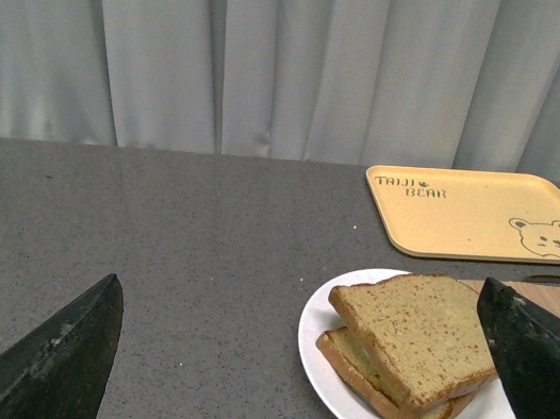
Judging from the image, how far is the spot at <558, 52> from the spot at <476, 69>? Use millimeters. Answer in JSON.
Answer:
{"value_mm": 112}
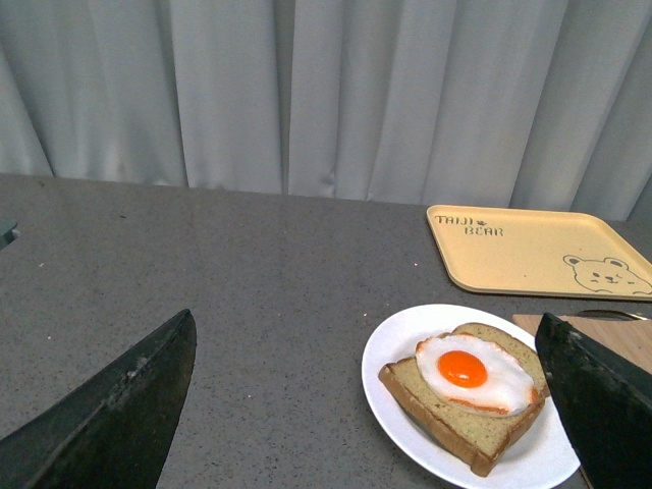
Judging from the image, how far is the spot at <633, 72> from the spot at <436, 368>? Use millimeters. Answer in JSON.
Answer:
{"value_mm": 582}
